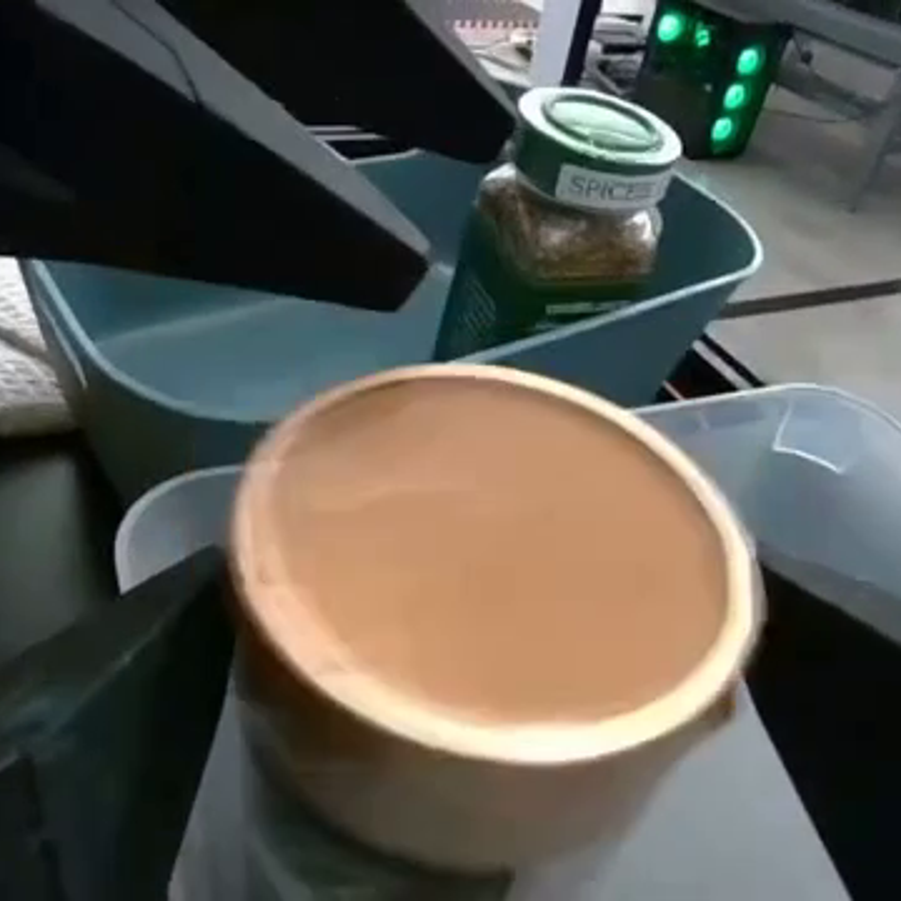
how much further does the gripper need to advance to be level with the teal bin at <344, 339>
About 8.3 inches along the axis.

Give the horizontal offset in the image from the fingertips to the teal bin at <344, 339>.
I'd say 1.2 inches to the left.

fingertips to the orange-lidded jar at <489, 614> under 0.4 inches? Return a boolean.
False

